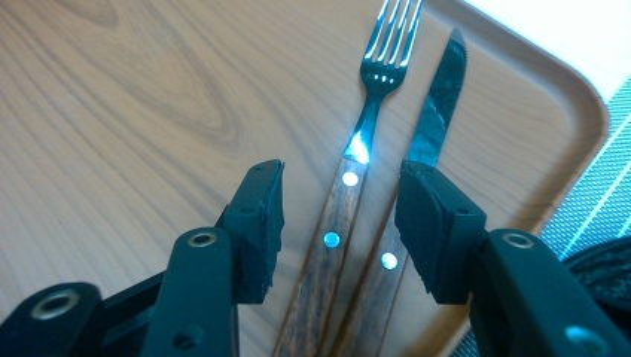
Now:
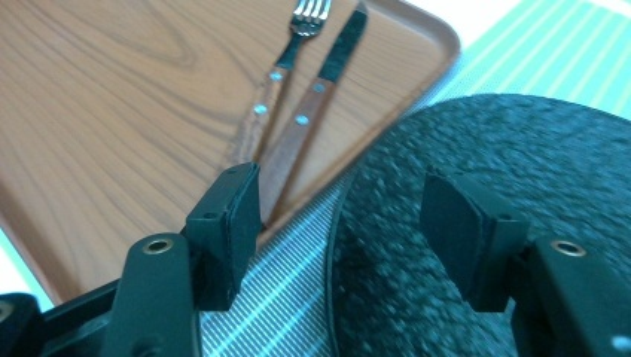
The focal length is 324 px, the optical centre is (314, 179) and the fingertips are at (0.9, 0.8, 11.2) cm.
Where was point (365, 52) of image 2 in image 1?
[465, 121]
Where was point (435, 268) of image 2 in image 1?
out of view
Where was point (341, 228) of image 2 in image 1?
out of view
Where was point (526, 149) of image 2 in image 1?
out of view
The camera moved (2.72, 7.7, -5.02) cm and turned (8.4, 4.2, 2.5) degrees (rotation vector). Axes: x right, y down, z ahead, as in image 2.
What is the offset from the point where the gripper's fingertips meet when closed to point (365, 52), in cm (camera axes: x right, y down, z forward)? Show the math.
In image 1: (465, 121)
Lens distortion: small
Corrected for the turn = (465, 121) rotated by (-8.4, -4.2, -2.5) degrees = (433, 164)
Shift in y = 164 - 52 = 112 px
Pixels from centre = 164 - 179 = -15 px
Depth = (focal length · move down - pixels from centre · move ahead) / shift = (324 · 7.7 - (-15) · (-5.02)) / 112 = (2494.8 - 75.3) / 112 = 2419.5 / 112 = 21.6 cm
Right of the camera = (x - centre x) · depth / focal length = (365 - 314) · 21.6 / 324 = 3.4 cm
Down from the camera = (y - centre y) · depth / focal length = (52 - 179) · 21.6 / 324 = -8.5 cm
From the fingertips = (right, down, depth) - fingertips = (3.4, -8.5, 21.6) - (0.9, 0.8, 11.2) = (2.5, -9.3, 10.4) cm
If I closed now, would that point be between the fingertips? no
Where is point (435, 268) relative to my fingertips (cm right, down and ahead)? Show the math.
In image 1: out of view, so can't triangulate
Depth by eye ≈ 12.9 cm
Right of the camera = (x - centre x) · depth / focal length = (435 - 314) · 12.9 / 324 = 4.8 cm
Down from the camera = (y - centre y) · depth / focal length = (268 - 179) · 12.9 / 324 = 3.5 cm
From the fingertips = (right, down, depth) - fingertips = (4.8, 3.5, 12.9) - (0.9, 0.8, 11.2) = (3.9, 2.7, 1.7) cm
If I closed now, would that point be between the fingertips? no
